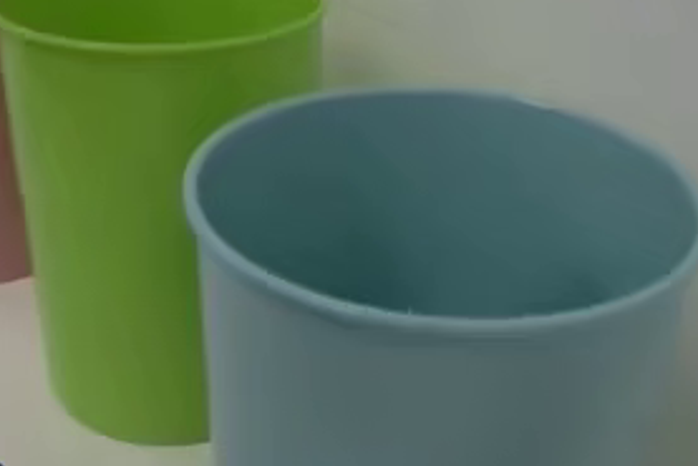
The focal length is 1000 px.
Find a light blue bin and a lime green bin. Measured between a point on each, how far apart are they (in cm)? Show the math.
Light blue bin: at (437, 386), depth ≈ 25.5 cm
Lime green bin: at (104, 89), depth ≈ 42.5 cm
Gap across the image ≈ 16.3 cm
Depth gap = 42.5 − 25.5 = 17.0 cm
Straight-line distance = √(gap across the image² + depth gap²) = √(16.3² + 17.0²) = 23.6 cm
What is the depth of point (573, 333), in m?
0.25
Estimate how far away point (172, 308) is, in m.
0.48
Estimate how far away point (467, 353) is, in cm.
24.8
